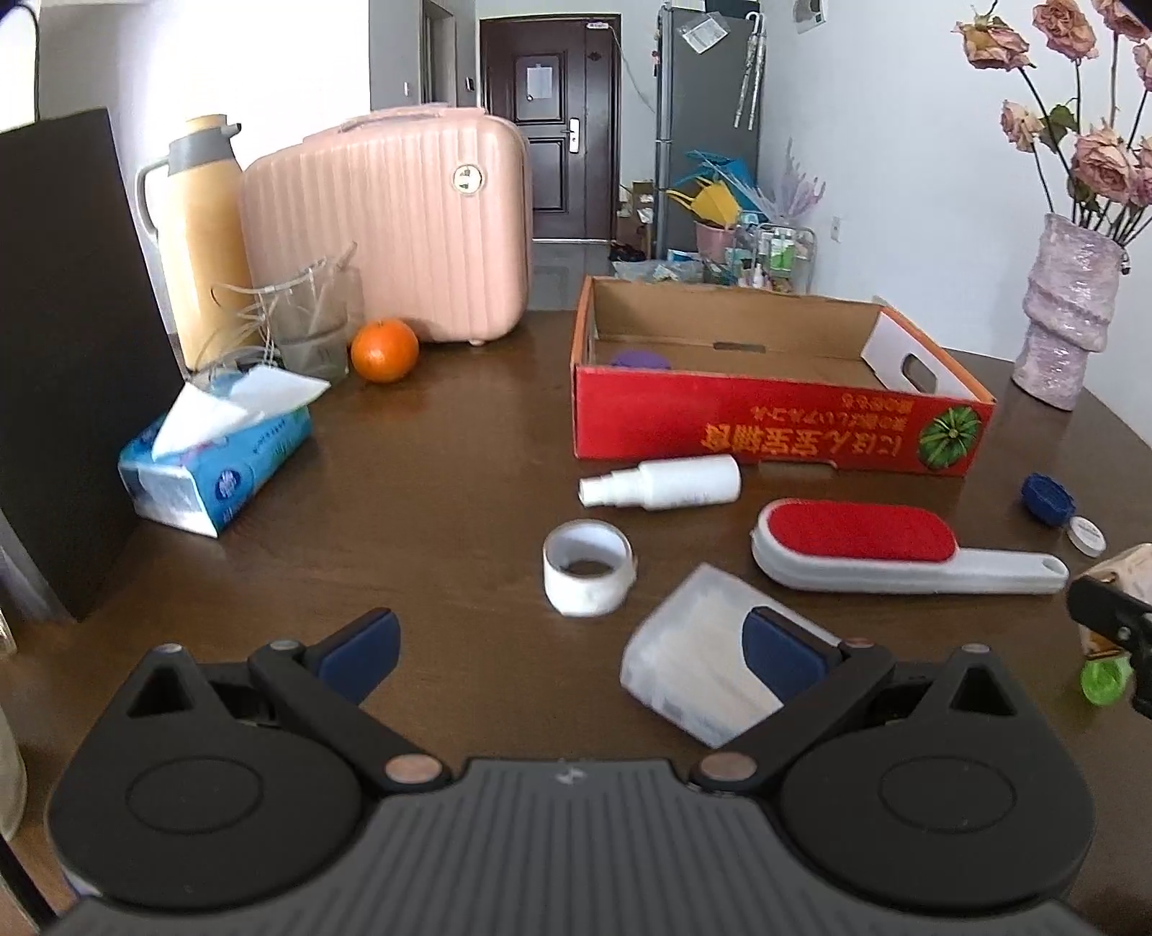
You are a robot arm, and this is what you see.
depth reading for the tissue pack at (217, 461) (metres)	0.296
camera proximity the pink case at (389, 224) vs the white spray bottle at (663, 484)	white spray bottle
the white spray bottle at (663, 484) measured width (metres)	0.030
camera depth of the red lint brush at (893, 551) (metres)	0.252
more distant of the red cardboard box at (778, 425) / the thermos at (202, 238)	thermos
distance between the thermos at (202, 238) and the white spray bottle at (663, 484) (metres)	0.559
